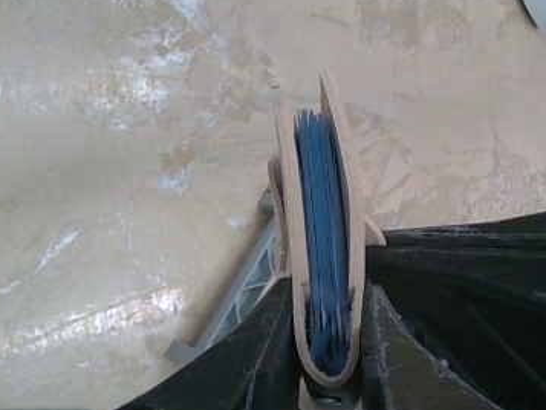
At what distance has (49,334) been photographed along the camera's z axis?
0.314 m

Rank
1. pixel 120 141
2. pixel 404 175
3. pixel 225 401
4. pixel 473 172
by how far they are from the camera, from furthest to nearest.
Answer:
pixel 473 172
pixel 404 175
pixel 120 141
pixel 225 401

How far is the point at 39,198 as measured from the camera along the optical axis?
307mm

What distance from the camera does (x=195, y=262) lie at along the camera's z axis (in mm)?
360

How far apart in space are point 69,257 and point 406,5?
12.17 inches

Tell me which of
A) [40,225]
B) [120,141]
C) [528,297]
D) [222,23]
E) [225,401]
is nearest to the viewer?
[225,401]

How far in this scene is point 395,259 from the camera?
15.9 cm

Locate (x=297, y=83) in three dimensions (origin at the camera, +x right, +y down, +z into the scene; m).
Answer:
(0.017, -0.081, 0.398)

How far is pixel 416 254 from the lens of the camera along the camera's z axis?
15.5 centimetres

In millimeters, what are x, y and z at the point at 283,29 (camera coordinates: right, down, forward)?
(8, -114, 388)

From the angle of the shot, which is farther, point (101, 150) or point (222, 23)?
point (222, 23)

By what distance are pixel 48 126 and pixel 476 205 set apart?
0.370 metres

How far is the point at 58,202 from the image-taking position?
0.313m

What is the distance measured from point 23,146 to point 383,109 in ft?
0.830

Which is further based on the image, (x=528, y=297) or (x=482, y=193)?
(x=482, y=193)

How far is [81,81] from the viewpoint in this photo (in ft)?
1.038

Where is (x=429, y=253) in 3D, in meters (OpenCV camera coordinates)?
(0.041, 0.013, 0.152)

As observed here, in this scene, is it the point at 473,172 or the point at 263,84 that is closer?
the point at 263,84

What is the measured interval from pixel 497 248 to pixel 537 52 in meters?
0.520

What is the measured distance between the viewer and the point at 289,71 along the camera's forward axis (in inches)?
15.50

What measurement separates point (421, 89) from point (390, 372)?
42.0 cm

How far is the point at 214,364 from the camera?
9.2 cm

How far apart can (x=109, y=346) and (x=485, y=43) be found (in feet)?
1.342
